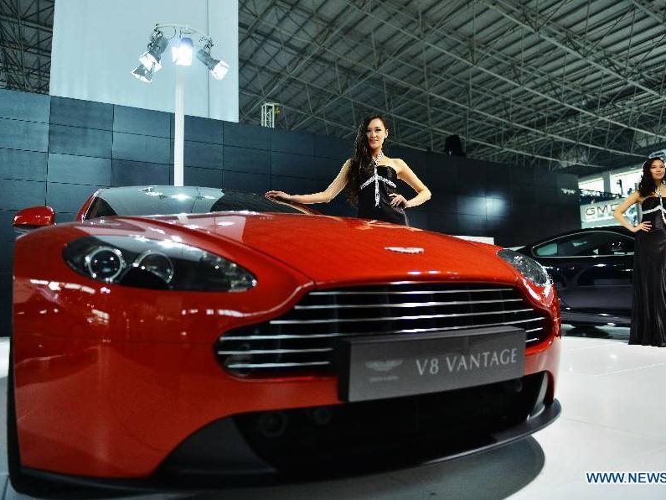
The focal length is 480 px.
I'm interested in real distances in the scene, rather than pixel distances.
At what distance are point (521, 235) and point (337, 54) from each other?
6613mm

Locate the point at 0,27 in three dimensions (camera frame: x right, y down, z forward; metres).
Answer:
(-8.36, -5.59, 12.21)

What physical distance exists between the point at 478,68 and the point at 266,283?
1250cm

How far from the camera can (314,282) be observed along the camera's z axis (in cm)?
93

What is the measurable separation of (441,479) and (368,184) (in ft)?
5.10

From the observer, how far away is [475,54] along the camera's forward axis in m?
12.4

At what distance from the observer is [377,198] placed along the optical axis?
7.99 ft

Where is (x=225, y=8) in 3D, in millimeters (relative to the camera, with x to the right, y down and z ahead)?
(-1608, -3614, 7235)

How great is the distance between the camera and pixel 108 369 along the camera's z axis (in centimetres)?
86

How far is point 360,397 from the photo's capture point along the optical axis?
0.90m

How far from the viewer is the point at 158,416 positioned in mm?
850

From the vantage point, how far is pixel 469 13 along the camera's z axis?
35.6 ft

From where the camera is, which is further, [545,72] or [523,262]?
[545,72]

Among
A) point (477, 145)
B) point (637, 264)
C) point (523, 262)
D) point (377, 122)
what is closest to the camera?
point (523, 262)

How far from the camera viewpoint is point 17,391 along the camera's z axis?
3.14ft

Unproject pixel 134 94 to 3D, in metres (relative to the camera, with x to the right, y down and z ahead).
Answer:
(-2.73, -2.14, 6.66)

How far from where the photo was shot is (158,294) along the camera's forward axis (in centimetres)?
89

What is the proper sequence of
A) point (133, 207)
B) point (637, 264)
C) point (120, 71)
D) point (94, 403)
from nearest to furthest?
point (94, 403) → point (133, 207) → point (637, 264) → point (120, 71)

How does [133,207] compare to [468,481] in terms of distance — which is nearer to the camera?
[468,481]

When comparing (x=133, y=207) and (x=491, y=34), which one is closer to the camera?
(x=133, y=207)

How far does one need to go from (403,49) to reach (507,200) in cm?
507

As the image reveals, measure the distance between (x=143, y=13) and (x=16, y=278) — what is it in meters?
6.87

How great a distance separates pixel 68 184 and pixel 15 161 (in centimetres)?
61
